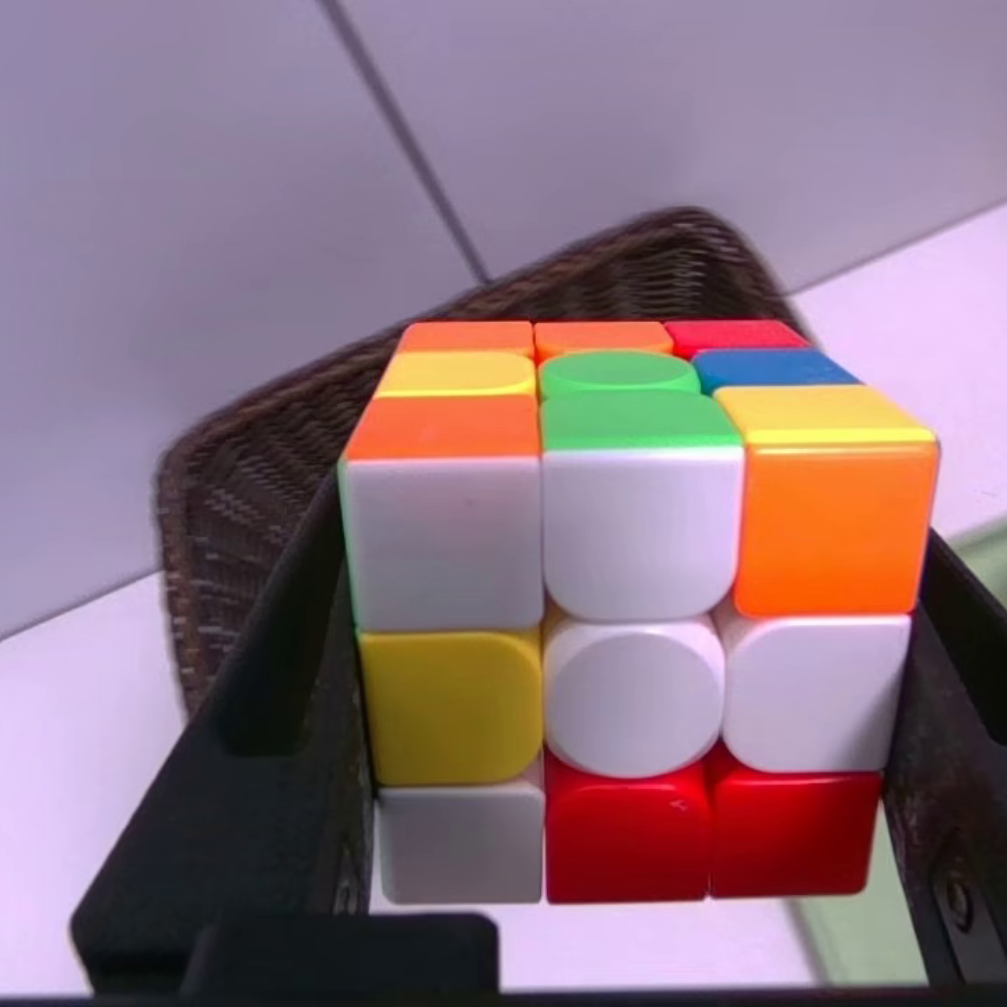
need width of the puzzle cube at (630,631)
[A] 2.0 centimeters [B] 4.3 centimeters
A

